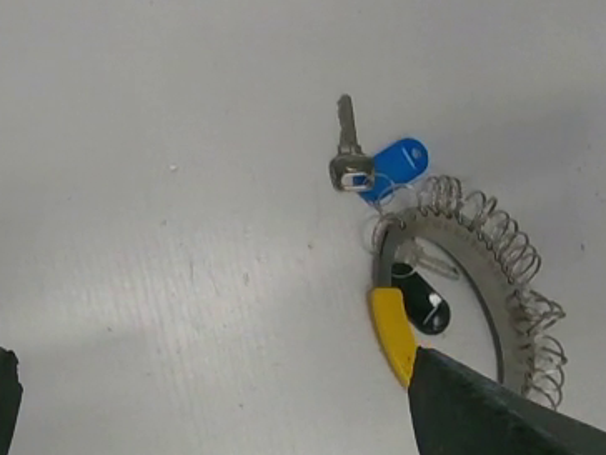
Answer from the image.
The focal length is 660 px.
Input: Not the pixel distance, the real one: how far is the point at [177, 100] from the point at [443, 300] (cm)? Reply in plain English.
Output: Straight-line distance, the point at [177, 100] to the point at [443, 300]: 17.8 cm.
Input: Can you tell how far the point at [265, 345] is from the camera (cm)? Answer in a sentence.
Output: Seen from the camera, the point at [265, 345] lies at a depth of 32.2 cm.
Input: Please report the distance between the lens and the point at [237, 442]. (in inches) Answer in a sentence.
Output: Relative to the camera, the point at [237, 442] sits at a depth of 12.2 in.
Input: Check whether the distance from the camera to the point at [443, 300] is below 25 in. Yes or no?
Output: Yes
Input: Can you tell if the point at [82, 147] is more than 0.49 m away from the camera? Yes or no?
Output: No
